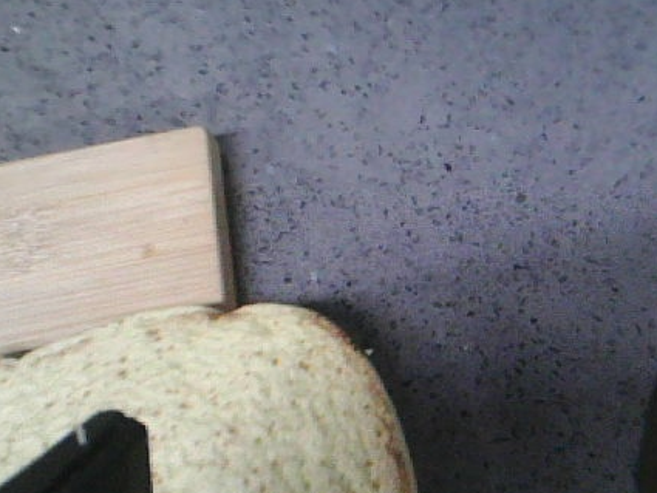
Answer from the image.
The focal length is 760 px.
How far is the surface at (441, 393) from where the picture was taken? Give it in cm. about 24.4 centimetres
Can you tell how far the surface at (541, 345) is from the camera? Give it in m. about 0.244 metres
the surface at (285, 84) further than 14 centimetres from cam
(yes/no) yes
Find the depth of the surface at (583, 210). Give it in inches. about 10.1 inches
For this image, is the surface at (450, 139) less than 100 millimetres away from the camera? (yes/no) no
